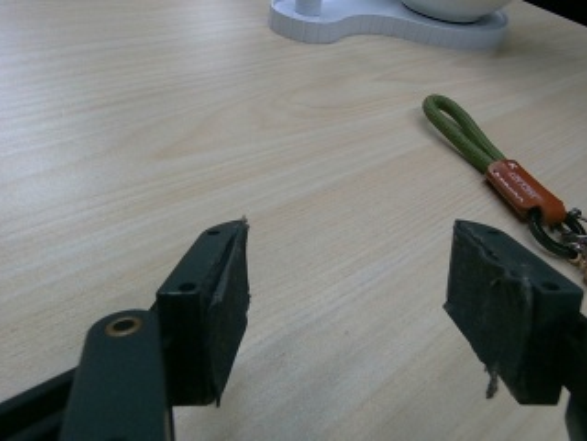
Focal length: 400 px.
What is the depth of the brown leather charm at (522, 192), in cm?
18.7
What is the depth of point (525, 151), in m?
0.237
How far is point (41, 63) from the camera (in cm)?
21.6
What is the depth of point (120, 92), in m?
0.209
